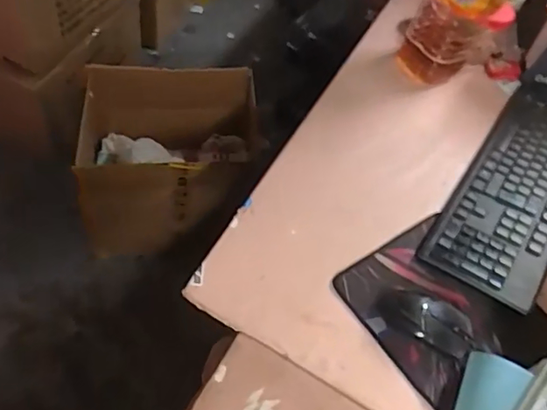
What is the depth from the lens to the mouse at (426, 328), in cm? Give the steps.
Edge pixels: (384, 294), (473, 345)
Real span across the view ≈ 12.9 cm
Span in pixels = √((473 - 384)² + (345 - 294)²) = 103 px
Focal length ≈ 540 px
Distance = focal length × real span / span in pixels = 540 × 12.9 / 103 = 67.6 cm
